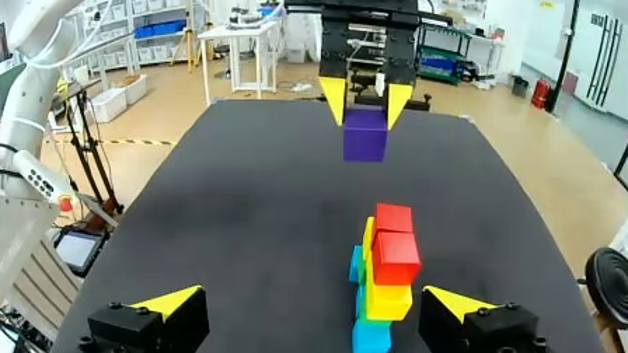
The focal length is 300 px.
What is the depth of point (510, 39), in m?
3.737
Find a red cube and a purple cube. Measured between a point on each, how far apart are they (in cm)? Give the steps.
Red cube: pixel (394, 252), depth ≈ 20.7 cm
Purple cube: pixel (363, 123), depth ≈ 20.9 cm
Difference across the image ≈ 9.6 cm
Depth difference = 20.9 − 20.7 = 0.2 cm
Distance = √(difference across the image² + depth difference²) = √(9.6² + 0.2²) = 9.6 cm
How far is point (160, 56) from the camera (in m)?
3.796
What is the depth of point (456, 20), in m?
3.683
